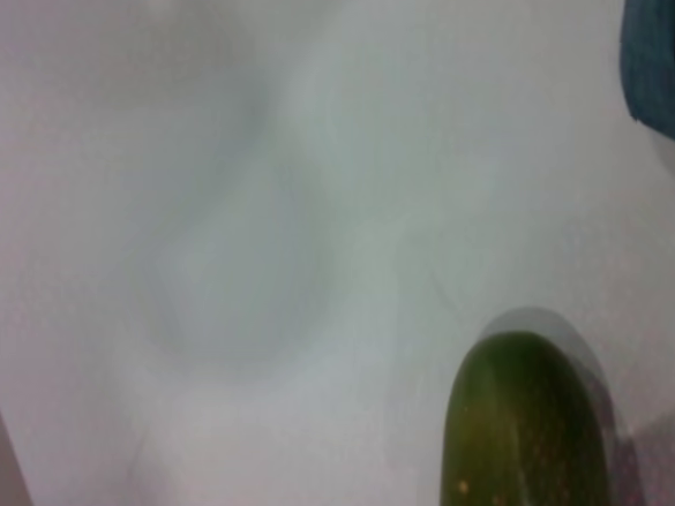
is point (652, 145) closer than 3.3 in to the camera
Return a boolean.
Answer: false
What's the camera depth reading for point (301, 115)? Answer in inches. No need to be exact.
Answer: approx. 9 in
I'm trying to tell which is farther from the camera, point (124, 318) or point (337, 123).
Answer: point (124, 318)
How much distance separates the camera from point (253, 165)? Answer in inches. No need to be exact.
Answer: approx. 9 in
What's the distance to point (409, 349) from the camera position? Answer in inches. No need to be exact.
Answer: approx. 9 in
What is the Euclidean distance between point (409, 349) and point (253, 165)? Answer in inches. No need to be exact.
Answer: approx. 3 in
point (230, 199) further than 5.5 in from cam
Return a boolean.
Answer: true
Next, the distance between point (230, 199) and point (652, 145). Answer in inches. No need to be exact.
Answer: approx. 5 in
